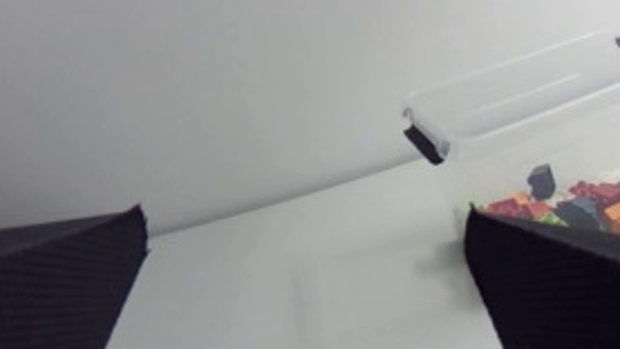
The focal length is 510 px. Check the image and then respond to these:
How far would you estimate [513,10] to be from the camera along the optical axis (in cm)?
76.3

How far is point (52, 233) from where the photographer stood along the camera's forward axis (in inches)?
2.92

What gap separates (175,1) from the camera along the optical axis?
0.722 metres

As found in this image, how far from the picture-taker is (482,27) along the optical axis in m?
0.769

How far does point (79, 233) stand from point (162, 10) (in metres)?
0.722

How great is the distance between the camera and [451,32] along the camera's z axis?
769 mm

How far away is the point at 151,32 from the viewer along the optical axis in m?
0.736

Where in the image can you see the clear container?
[560, 92]

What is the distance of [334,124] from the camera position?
80.8 cm

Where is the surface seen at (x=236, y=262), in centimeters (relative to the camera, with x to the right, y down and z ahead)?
(-10.0, 12.3, 68.5)

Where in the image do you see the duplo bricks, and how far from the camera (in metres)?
(592, 202), 0.417 metres

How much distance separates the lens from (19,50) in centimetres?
72.8

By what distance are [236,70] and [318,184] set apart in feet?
0.760

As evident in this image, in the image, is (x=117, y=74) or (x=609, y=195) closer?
(x=609, y=195)

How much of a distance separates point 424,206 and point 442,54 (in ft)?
0.876

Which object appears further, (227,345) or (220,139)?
(220,139)

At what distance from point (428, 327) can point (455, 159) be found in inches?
6.83

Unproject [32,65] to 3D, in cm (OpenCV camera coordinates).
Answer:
(-46.2, -16.6, 73.9)

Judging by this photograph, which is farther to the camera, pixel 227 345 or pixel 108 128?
pixel 108 128
